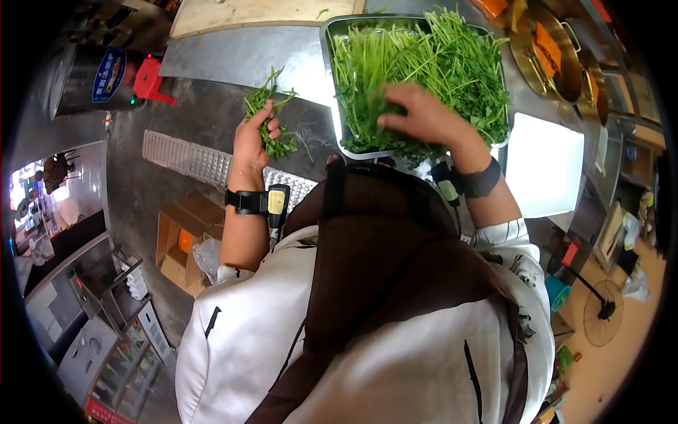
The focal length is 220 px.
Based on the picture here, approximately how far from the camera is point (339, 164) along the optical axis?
0.470 meters

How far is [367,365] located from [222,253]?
29.3 cm

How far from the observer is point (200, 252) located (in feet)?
3.141

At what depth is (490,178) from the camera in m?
0.241

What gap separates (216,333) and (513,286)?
300 millimetres

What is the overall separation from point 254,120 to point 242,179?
0.097 meters

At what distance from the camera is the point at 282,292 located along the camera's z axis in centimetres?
14.8

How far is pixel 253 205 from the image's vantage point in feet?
1.050

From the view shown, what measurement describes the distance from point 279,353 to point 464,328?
142 millimetres

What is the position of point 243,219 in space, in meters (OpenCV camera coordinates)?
(-0.152, 0.023, 0.317)

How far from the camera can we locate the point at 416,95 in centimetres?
25.6

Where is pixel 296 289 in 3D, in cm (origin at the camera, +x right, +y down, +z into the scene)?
(-3.3, 6.2, 15.0)

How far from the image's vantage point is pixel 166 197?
1241mm

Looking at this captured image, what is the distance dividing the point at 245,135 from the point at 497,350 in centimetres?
40.6

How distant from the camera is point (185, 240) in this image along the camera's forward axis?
1.258m

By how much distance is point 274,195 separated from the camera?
1.095 ft

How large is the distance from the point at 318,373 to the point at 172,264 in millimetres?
1659

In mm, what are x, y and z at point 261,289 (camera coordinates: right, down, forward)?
(-60, 64, 148)
